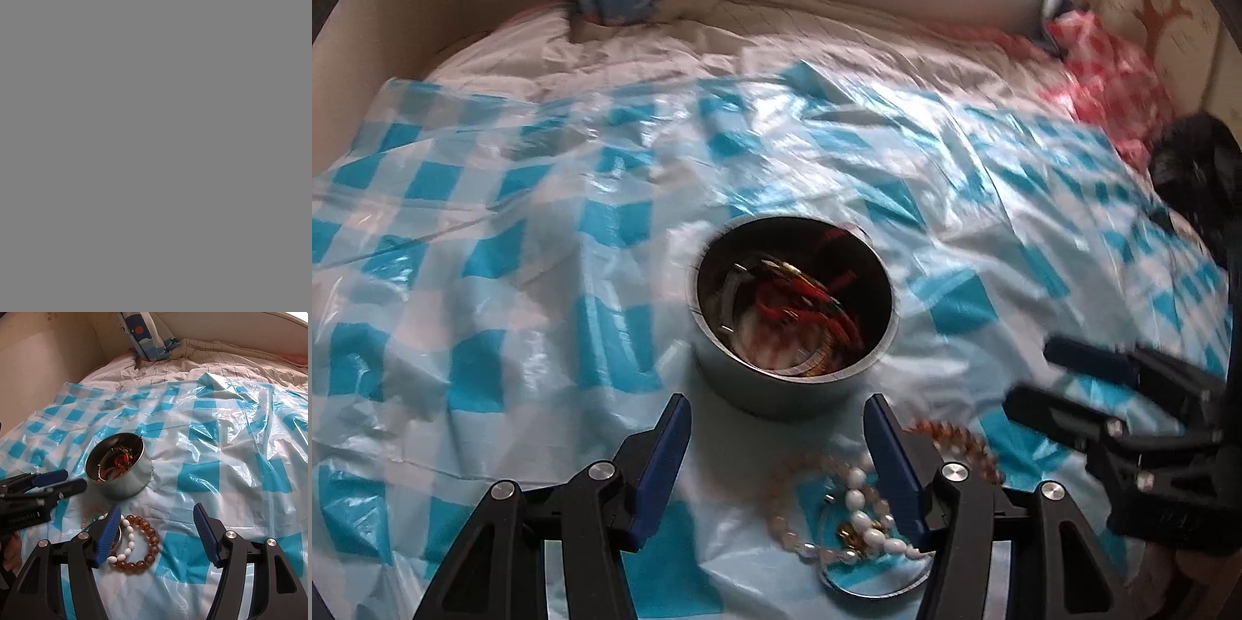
**Question:** how far away is the round silver metal tin at x=118, y=469 from the camera in this shot
**Answer:** 8.8 in

**Question:** how far away is the crinkled blue-and-white checked plastic sheet at x=239, y=459 from the camera in this shot
**Answer:** 7.1 in

**Question:** how far away is the surface at x=169, y=559 from the camera in this shot
**Answer:** 5.2 in

**Question:** how far away is the surface at x=211, y=553 from the camera in this shot
**Answer:** 2.7 in

